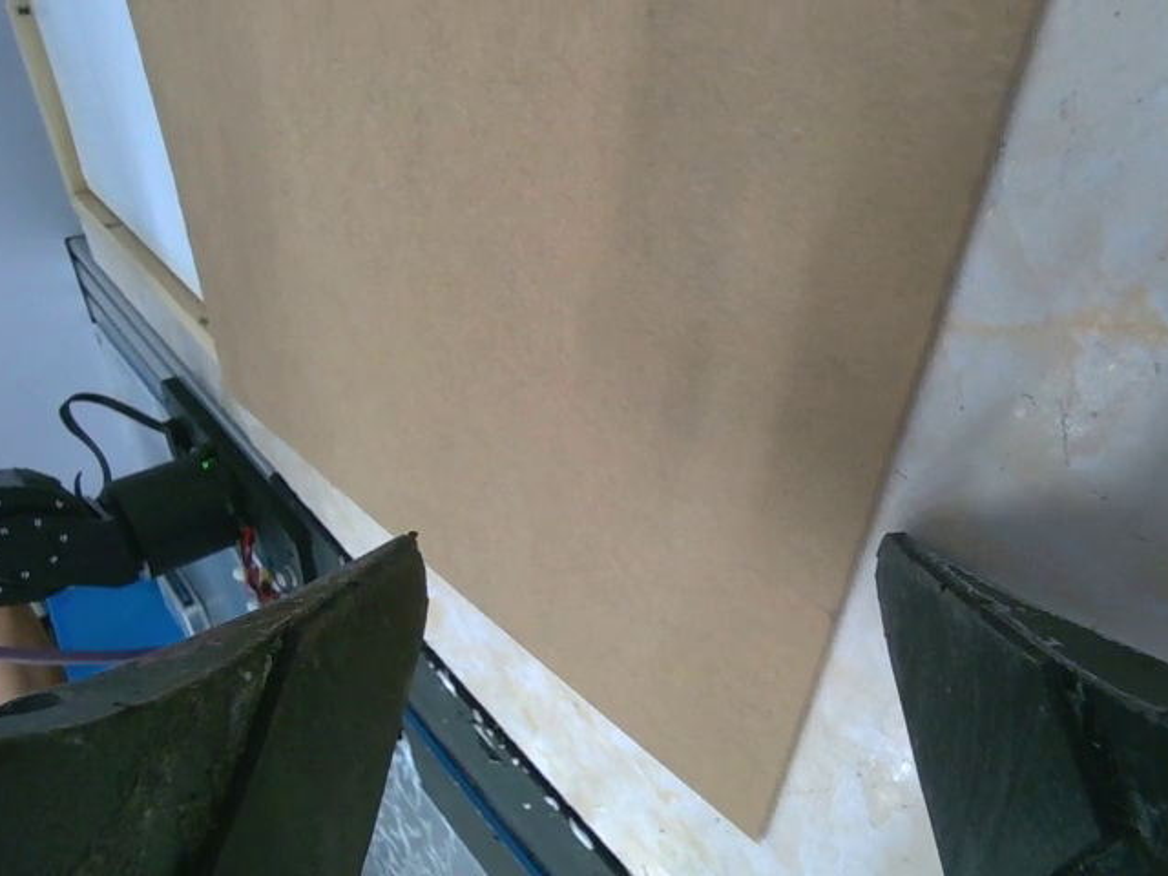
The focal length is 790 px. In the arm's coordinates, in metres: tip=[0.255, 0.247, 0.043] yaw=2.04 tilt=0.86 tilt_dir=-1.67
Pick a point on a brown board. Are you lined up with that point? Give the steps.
Brown board: pixel (579, 223)
Going straight down, the gripper lands at: (760, 491)
Error right in the image ≈ -0.053 m
Error up in the image ≈ 0.050 m
Image right, in the arm's axes = (cos(yaw), sin(yaw)) = (cos(2.04), sin(2.04)) = (-0.452, 0.892)
Image up, in the arm's axes = (-sin(yaw), cos(yaw)) = (-0.892, -0.452)
Move = error right × image right + error up × image up = -0.053 × (-0.452, 0.892) + 0.050 × (-0.892, -0.452) = (-0.021, -0.070) m
Goal = tip + move = (0.255, 0.247) + (-0.021, -0.070) = (0.234, 0.177) m
Distance to move = √((-0.021)² + (-0.070)²) = 0.073 m
Lined up (within 0.02 m)? 0.073 ≥ 0.02, so no
